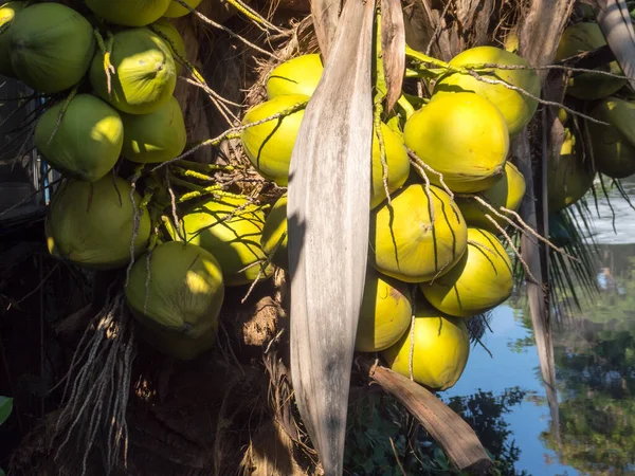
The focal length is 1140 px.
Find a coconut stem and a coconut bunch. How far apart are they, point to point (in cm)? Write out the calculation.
Coconut stem: pixel (233, 133), depth ≈ 216.3 cm
Coconut bunch: pixel (419, 202), depth ≈ 198.9 cm
Gap in the image plane ≈ 36.4 cm
Depth gap = 216.3 − 198.9 = 17.4 cm
Distance = √(gap in the image plane² + depth gap²) = √(36.4² + 17.4²) = 40.3 cm
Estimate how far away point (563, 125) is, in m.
2.650
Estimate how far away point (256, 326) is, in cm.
233.3
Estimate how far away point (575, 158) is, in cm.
268.4
